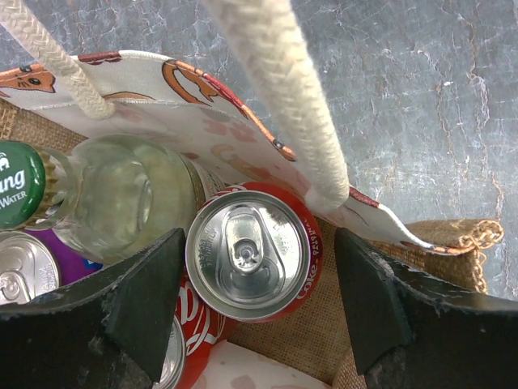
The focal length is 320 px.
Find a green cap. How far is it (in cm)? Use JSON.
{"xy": [22, 165], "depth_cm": 9.1}
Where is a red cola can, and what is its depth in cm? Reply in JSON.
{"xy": [254, 247], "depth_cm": 13.2}
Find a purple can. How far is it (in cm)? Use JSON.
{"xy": [74, 267], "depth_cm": 15.2}
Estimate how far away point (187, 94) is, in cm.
13.0
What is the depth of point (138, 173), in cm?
13.5
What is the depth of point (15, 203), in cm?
9.0
